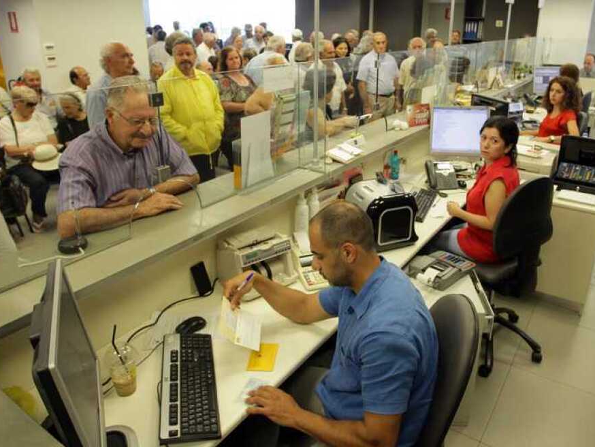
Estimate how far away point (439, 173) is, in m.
3.131
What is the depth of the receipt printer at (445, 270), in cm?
218.0
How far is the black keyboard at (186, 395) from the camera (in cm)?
139.0
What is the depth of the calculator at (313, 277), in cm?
197.7
